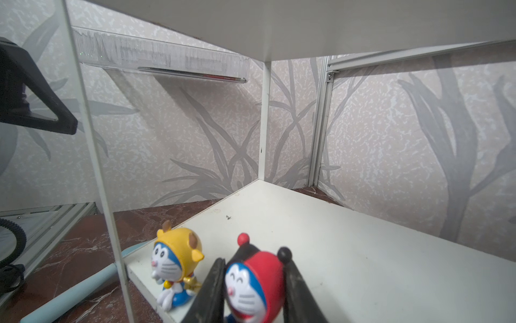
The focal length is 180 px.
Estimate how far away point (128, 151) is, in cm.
51.7
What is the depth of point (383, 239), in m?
0.173
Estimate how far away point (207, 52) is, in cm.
49.7
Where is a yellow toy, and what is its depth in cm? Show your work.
Pixel: (178, 255)
Edge pixels: (151, 263), (194, 268)
Size in the image = √((194 − 151)² + (268 − 263)²) = 43 px
True size ≈ 2.4 cm
Distance = focal length × true size / size in the image = 180 × 2.4 / 43 = 10.0 cm
